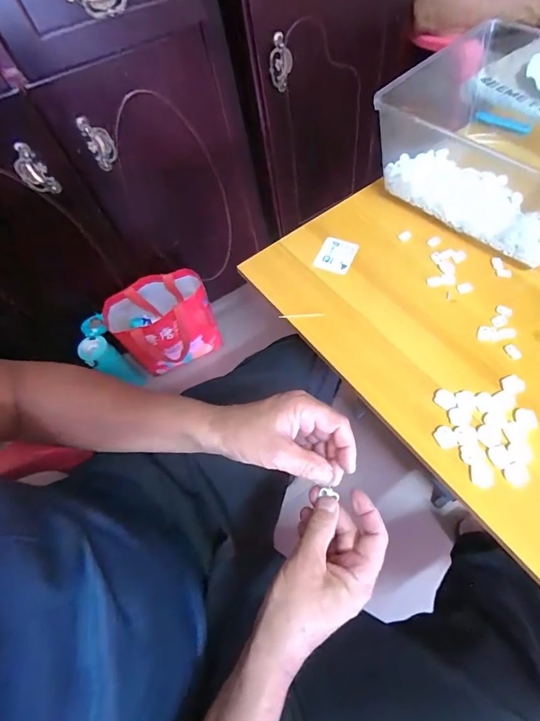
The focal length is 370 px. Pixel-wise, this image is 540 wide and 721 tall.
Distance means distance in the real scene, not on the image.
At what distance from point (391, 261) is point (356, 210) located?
110 mm

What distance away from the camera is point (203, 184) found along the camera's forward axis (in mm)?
797

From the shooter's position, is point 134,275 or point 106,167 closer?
point 106,167

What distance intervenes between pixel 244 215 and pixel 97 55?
18.12 inches

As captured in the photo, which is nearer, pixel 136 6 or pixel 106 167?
pixel 136 6

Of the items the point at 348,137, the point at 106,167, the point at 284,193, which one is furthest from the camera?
the point at 284,193

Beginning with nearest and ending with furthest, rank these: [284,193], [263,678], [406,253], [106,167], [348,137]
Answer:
[263,678] < [406,253] < [106,167] < [348,137] < [284,193]

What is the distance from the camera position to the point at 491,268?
471 millimetres

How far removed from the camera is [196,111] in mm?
720

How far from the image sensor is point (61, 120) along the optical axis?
24.19 inches

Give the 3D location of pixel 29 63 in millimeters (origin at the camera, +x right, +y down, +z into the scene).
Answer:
(-330, -420, 552)

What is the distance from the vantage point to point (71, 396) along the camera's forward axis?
0.384 meters

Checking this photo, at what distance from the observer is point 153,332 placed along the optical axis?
0.865 m

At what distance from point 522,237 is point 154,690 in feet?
2.035

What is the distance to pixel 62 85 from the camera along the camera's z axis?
23.09 inches

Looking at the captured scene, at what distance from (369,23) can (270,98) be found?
27.6cm

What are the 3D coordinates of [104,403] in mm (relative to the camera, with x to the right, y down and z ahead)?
(-152, 38, 377)

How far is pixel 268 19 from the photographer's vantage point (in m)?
0.623

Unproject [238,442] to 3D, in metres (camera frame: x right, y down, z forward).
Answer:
(-0.024, 0.070, 0.333)

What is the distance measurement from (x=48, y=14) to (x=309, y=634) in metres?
0.769

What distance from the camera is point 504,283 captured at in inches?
18.04

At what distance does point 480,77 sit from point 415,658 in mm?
952

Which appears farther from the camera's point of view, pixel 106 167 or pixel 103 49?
pixel 106 167
